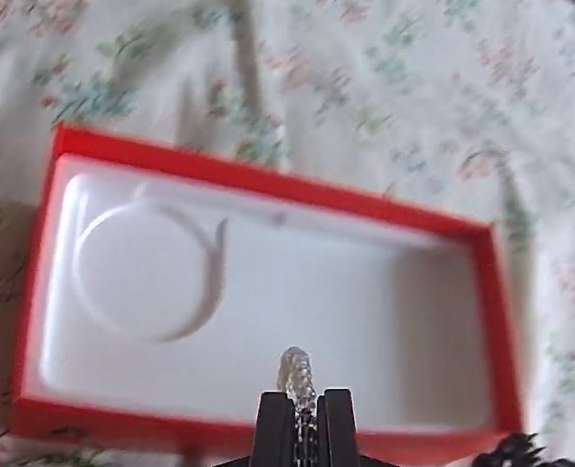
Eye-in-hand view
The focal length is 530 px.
Q: Which is the closer of the two, point 502,243 or point 61,1? Reply in plain English.
A: Pretty sure it's point 61,1.
Q: Who's closer to the camera, point 116,428 or point 503,164? Reply in plain English.
A: Point 116,428, it seems.
Q: Give the depth of point 401,150 relative to the camera. Reply in plain English.
A: Approximately 13.7 inches.
